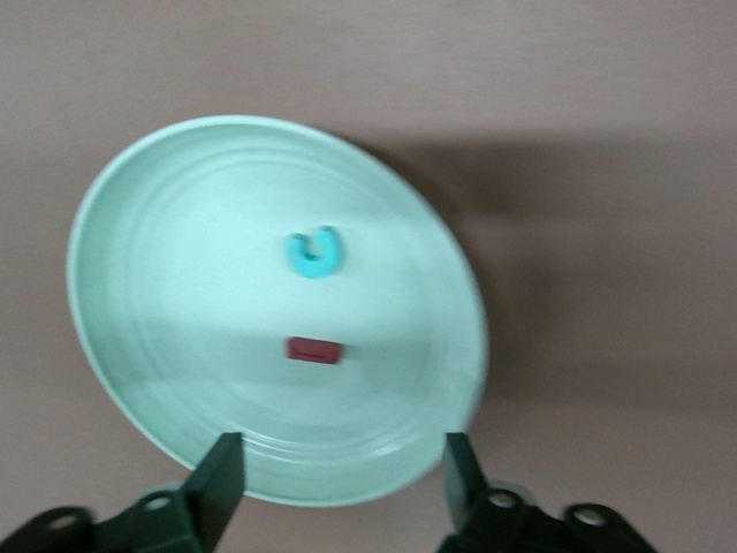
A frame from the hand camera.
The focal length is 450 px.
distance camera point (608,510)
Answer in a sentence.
Point (608,510) appears at a camera distance of 0.103 m.

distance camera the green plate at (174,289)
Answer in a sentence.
The green plate at (174,289) appears at a camera distance of 0.222 m.

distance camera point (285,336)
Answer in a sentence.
Point (285,336) appears at a camera distance of 0.222 m.

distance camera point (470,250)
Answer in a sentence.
Point (470,250) appears at a camera distance of 0.193 m.

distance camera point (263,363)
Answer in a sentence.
Point (263,363) appears at a camera distance of 0.231 m.

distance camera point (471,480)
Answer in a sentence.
Point (471,480) appears at a camera distance of 0.121 m.

